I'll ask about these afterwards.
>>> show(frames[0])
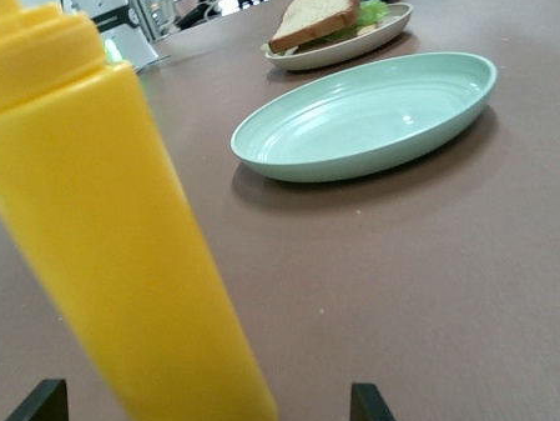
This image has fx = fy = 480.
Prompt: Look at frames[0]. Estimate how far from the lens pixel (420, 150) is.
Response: 29.5 centimetres.

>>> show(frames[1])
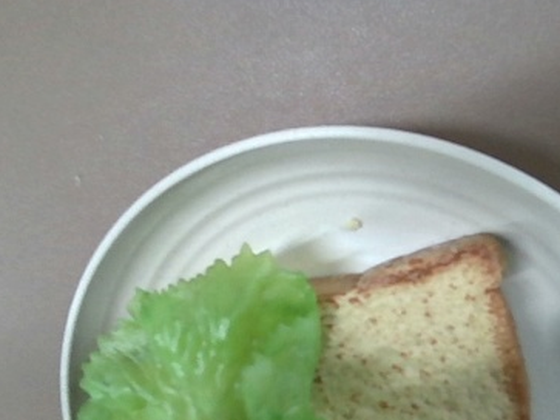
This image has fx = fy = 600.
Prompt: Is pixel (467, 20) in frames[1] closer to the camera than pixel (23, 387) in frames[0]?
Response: Yes.

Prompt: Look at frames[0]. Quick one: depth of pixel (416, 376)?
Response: 17.5 centimetres.

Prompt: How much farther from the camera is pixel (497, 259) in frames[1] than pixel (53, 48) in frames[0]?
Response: 5.9 centimetres.

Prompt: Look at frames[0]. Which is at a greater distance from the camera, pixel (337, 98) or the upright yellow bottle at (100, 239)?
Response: Pixel (337, 98).

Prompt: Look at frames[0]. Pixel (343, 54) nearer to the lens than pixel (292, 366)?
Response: No.

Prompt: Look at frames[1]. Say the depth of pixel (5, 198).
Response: 23.4 centimetres.

